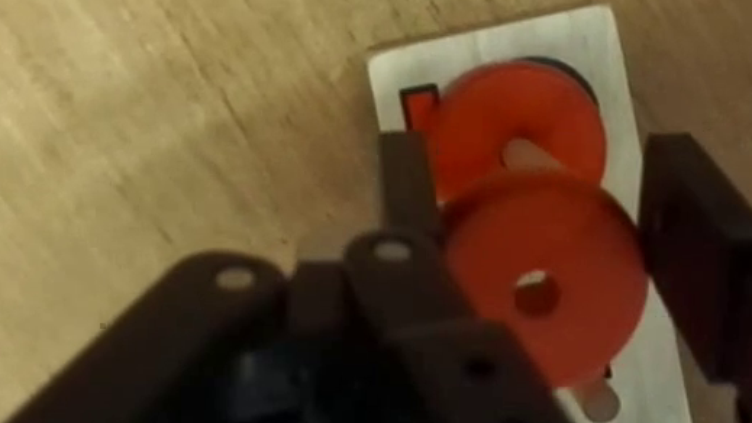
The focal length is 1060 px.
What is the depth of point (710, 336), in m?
0.14
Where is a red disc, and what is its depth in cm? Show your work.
Pixel: (546, 270)
Opposite edges: (476, 188), (629, 338)
Apparent span = √((629 − 476)² + (338 − 188)²) = 214 px
Real span ≈ 3.2 cm
Depth = focal length × real span ÷ apparent span = 1060 × 3.2 ÷ 214 = 15.9 cm
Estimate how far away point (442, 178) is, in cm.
21.2
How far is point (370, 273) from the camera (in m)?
0.12
